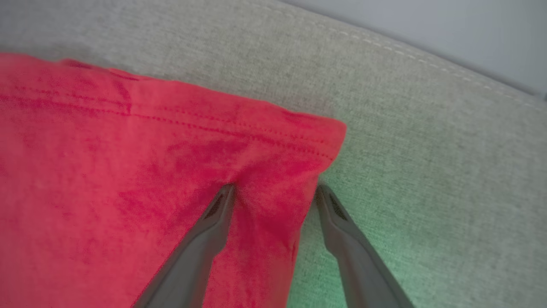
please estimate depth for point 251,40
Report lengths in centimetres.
Somewhere near 11.8 cm.
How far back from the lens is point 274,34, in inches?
Its depth is about 4.7 in.
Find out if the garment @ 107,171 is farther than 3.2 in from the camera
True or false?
true
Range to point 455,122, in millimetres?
Close to 113 mm.
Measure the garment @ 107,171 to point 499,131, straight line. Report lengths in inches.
Looks like 8.4 in.
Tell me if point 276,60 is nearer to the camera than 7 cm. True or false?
false
